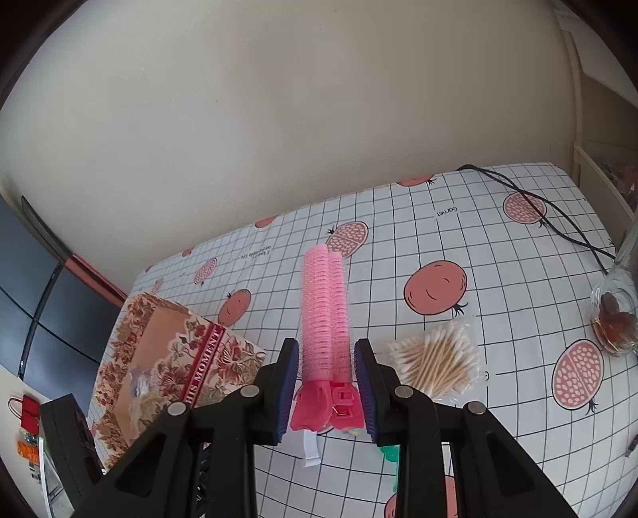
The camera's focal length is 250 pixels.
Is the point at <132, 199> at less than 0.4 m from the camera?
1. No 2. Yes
1
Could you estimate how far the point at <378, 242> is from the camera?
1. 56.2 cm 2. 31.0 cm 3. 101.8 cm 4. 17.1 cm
2
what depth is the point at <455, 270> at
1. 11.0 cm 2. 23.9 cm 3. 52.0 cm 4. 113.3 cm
2
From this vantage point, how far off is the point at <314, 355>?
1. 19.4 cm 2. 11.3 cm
2
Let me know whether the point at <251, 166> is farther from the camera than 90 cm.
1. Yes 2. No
2
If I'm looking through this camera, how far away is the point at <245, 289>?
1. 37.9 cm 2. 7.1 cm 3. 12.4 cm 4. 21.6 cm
1
